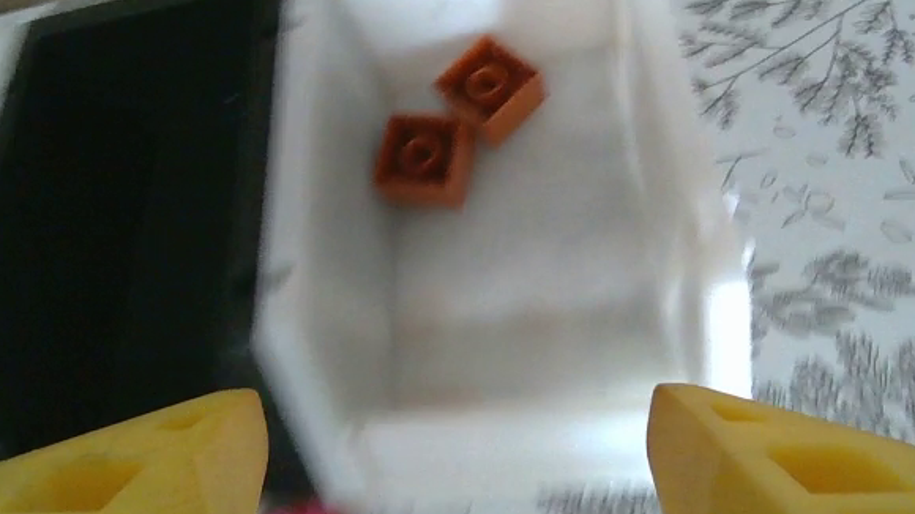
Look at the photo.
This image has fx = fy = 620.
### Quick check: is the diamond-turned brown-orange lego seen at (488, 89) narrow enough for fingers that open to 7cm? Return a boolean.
True

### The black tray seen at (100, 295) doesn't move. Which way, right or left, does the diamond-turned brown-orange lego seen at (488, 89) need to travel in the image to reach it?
left

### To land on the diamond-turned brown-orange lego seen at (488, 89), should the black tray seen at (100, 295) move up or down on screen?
up

